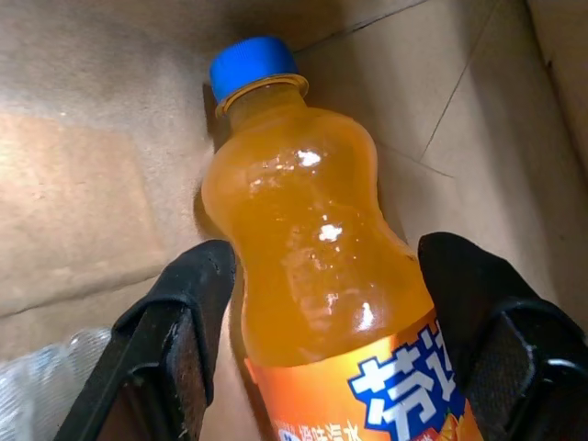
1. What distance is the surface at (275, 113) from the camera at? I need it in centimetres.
11.4 cm
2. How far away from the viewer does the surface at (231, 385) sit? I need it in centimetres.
12.7 cm
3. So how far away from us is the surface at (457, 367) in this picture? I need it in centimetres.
7.5 cm
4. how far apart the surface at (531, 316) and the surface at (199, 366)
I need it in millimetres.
61 mm
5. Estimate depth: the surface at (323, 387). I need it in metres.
0.090 m
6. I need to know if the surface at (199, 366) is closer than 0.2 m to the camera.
Yes
